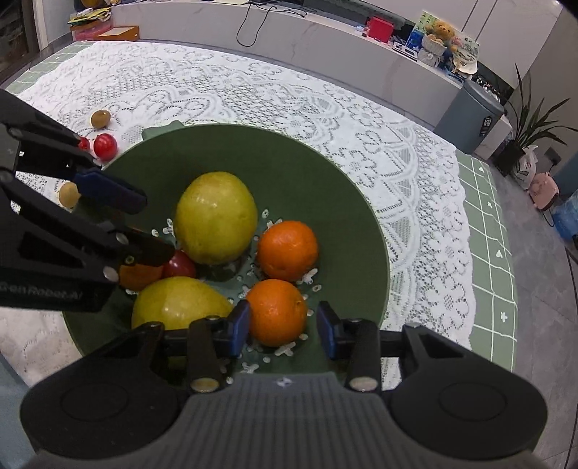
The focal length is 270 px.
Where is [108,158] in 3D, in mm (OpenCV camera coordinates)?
(-196, -94, 245)

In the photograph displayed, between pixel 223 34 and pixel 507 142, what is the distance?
6.051ft

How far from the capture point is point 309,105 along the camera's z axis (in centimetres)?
36.9

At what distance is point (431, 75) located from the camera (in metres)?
1.056

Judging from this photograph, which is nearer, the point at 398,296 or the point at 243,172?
the point at 243,172

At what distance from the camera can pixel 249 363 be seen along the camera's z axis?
7.23 inches

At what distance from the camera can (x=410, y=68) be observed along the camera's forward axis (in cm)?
108.0

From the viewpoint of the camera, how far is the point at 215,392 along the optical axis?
0.169 feet

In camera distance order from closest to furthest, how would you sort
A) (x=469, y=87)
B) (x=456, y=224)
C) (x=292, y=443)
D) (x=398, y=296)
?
(x=292, y=443) < (x=398, y=296) < (x=456, y=224) < (x=469, y=87)

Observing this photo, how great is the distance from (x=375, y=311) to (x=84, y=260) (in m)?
0.141

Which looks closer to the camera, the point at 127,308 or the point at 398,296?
the point at 127,308

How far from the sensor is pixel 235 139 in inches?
7.64

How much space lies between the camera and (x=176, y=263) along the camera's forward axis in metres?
0.184

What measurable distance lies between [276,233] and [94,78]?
487 millimetres

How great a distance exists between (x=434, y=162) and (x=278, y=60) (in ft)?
4.367

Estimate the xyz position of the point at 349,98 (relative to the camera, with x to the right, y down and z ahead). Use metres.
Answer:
(0.111, -0.248, 0.409)

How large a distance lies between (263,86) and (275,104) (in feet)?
0.185

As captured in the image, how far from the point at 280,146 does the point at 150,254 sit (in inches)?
4.76

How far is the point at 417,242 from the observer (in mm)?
275

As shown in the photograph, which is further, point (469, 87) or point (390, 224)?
point (469, 87)

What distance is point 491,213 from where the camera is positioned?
347 millimetres

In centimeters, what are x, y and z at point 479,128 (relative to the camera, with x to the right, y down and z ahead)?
(93.4, -55.1, 96.3)

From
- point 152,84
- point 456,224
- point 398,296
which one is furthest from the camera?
point 152,84
